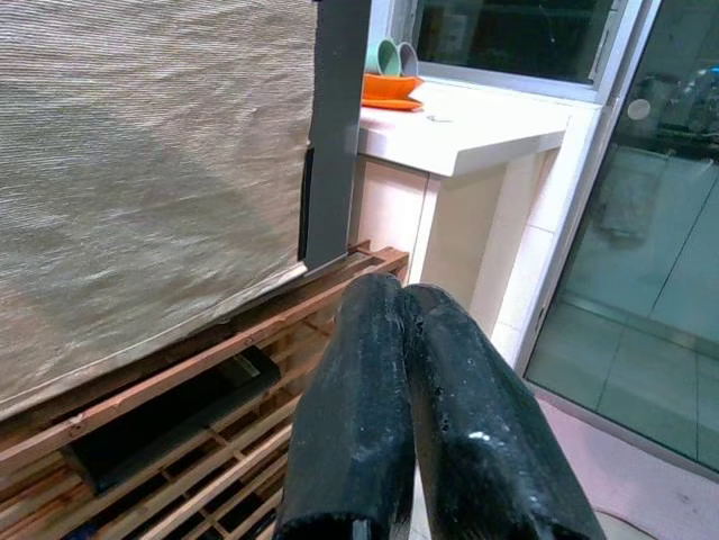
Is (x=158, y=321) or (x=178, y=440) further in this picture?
(x=178, y=440)

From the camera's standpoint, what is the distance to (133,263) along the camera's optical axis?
1.077 feet

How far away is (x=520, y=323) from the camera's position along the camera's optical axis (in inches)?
43.63

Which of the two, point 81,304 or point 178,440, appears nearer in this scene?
point 81,304

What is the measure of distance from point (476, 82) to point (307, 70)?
786 millimetres

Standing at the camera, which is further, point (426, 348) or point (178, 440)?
point (178, 440)

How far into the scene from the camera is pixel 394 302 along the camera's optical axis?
0.083m

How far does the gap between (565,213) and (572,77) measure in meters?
0.294

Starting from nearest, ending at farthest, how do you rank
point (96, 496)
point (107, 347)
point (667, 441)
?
point (107, 347), point (96, 496), point (667, 441)

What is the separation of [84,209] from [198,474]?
1.115 feet

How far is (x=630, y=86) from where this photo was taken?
39.50 inches

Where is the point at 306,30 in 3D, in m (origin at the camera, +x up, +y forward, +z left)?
(0.199, 0.388, 0.045)

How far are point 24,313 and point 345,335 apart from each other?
29.4 cm

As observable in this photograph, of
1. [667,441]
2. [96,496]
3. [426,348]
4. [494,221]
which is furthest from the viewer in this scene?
[667,441]

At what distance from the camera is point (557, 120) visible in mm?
966

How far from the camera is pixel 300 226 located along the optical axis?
1.551ft

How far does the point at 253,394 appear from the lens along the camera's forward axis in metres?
0.595

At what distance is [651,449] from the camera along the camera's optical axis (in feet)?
3.837

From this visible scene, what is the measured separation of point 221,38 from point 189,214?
131mm

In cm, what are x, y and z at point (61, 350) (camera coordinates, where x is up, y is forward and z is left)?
(-5.8, 30.5, 20.1)

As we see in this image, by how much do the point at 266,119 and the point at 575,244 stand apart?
103.1 cm

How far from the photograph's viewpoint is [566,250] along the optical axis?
1116mm

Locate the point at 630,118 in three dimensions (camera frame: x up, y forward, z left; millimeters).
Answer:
(330, 1027, -617)
